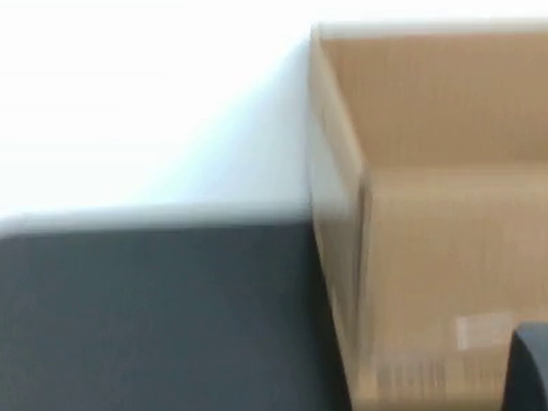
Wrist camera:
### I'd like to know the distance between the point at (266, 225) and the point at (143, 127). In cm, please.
12.8

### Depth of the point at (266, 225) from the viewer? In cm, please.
66.7

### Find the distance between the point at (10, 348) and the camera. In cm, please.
54.3

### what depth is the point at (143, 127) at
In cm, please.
62.6

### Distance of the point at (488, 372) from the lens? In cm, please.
48.6

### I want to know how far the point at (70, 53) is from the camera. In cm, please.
58.9

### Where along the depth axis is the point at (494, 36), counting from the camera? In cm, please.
60.2

